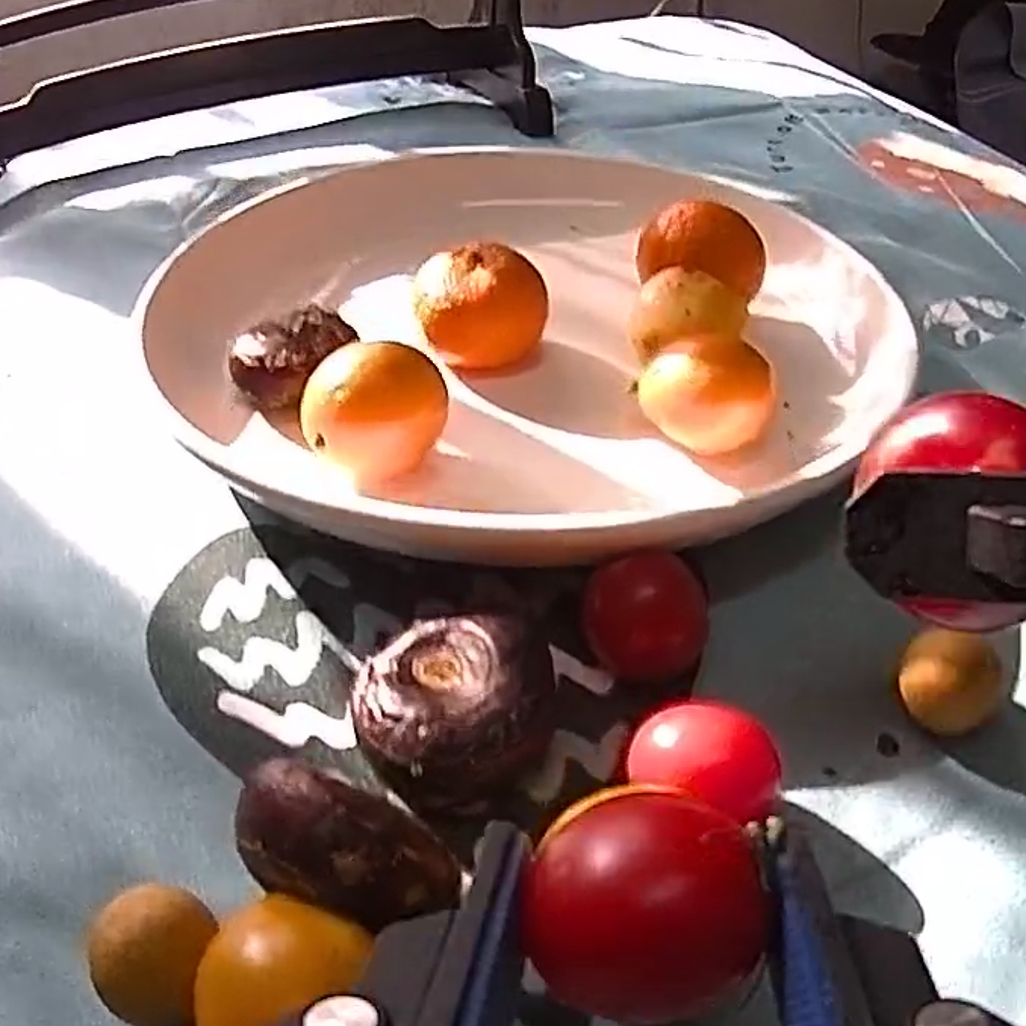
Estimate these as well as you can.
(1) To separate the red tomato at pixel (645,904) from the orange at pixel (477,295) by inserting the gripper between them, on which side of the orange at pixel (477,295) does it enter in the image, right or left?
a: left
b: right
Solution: b
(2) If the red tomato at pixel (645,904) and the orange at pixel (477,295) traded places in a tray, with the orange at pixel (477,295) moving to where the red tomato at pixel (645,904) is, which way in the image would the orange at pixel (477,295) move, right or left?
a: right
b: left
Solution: a
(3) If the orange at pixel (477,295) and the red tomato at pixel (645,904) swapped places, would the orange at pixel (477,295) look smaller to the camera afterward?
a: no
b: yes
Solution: a
